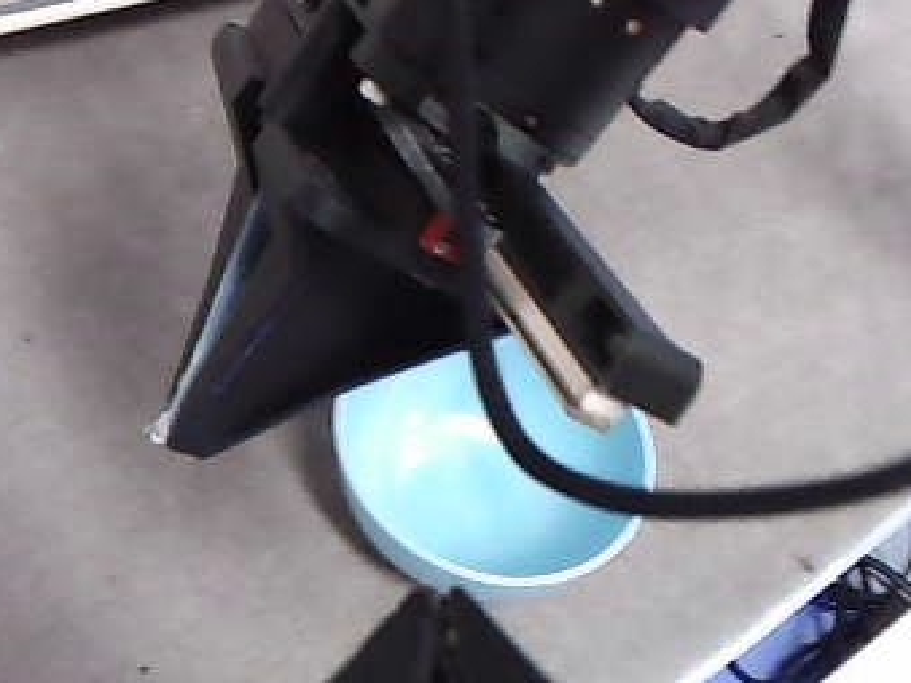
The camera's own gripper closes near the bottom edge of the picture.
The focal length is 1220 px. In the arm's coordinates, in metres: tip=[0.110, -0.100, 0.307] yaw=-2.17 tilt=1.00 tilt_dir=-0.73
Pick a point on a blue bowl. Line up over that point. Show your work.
Blue bowl: at (436, 496)
Going straight down, the gripper lands: below the image
Gap right in the image ≈ 0.059 m
Gap up in the image ≈ 0.203 m
Image right, in the arm's axes = (cos(yaw), sin(yaw)) = (cos(-2.17), sin(-2.17)) = (-0.564, -0.826)
Image up, in the arm's axes = (-sin(yaw), cos(yaw)) = (0.826, -0.564)
Move = gap right · image right + gap up · image up = 0.059 · (-0.564, -0.826) + 0.203 · (0.826, -0.564) = (0.134, -0.163) m
New position = tip + move = (0.110, -0.100) + (0.134, -0.163) = (0.244, -0.263) m
Distance to move = √(0.134² + (-0.163)²) = 0.211 m
Lined up to begin with (within 0.02 m)? 0.211 ≥ 0.02, so no
